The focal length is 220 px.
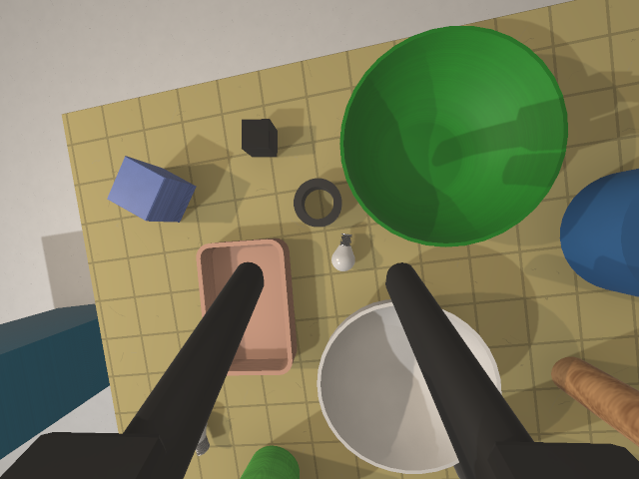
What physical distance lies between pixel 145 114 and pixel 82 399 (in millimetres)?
1159

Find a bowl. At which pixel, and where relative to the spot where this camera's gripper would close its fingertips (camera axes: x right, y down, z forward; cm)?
(387, 392), offset (6.9, 14.1, 11.8)

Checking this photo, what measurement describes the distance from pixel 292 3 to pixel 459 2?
76.0 cm

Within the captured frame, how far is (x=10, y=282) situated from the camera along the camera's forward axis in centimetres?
130.2

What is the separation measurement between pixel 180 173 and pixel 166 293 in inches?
5.56

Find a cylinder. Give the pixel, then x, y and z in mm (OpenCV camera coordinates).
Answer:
(600,394), at (232, 128, 184)

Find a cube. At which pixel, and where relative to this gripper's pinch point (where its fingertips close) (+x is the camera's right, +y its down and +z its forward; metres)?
(151, 192), offset (-0.160, -0.064, 0.093)

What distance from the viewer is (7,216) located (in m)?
1.280

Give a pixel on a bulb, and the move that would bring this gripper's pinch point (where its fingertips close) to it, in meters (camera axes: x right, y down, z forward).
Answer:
(343, 254), offset (0.021, -0.004, 0.102)

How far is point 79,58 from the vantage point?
1187 millimetres

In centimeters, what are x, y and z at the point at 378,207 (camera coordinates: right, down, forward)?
(5.4, -3.0, 20.5)

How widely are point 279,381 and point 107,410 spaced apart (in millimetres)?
1759

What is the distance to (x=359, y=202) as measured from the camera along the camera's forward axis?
7.18 inches

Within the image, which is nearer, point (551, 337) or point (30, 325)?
point (551, 337)

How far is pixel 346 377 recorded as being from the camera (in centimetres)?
22.8

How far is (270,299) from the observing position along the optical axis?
247 mm

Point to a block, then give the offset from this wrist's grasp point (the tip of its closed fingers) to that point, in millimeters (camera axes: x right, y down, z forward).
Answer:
[260,138], offset (-59, -116, 98)

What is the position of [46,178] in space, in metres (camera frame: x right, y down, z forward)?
(-1.518, -0.341, 1.243)

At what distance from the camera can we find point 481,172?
0.694 feet

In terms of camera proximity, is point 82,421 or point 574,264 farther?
point 82,421

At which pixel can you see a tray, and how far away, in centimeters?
[268,313], 24.8 centimeters

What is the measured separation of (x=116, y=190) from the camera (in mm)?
212

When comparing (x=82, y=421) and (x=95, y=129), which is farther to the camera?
(x=82, y=421)
